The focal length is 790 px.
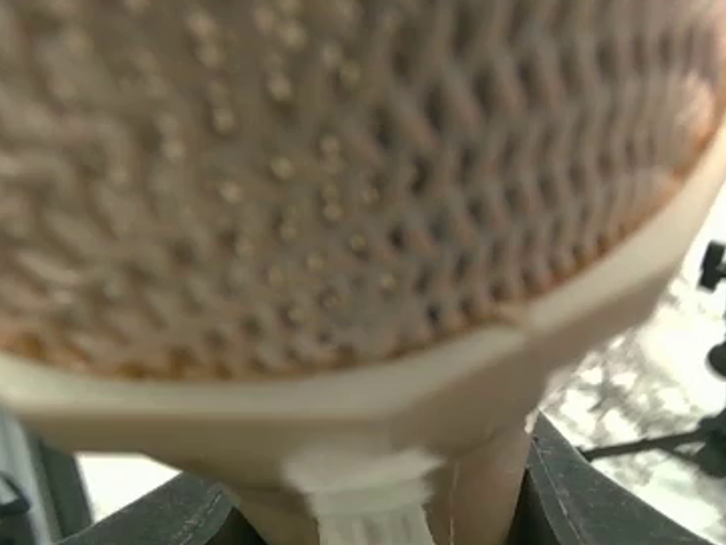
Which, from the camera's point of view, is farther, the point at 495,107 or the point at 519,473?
the point at 519,473

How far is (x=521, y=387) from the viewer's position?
0.220 ft

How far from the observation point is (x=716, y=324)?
606 mm

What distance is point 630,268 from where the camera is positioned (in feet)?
0.21

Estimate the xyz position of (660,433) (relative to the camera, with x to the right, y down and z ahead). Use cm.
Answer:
(21.4, 11.6, 54.5)

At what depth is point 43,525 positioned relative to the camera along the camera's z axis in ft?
2.07

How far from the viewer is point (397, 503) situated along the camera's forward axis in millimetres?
81

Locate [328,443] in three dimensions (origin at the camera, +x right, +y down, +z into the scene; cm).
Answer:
(-0.3, 1.4, 6.4)

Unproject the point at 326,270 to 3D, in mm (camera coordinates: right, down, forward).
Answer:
(-2, 0, 55)

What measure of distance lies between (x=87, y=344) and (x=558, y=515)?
0.05 m

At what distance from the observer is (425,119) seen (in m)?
0.05

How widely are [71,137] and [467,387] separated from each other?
0.111 feet

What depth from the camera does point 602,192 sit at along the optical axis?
0.06 metres

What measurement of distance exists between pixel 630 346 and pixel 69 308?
0.61m

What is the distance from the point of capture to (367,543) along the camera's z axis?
9.0cm

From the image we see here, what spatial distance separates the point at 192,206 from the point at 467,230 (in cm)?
1.9

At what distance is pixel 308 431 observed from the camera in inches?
2.45

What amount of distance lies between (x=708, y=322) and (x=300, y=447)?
616mm

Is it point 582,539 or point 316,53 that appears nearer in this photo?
point 316,53

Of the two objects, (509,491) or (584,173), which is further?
(509,491)
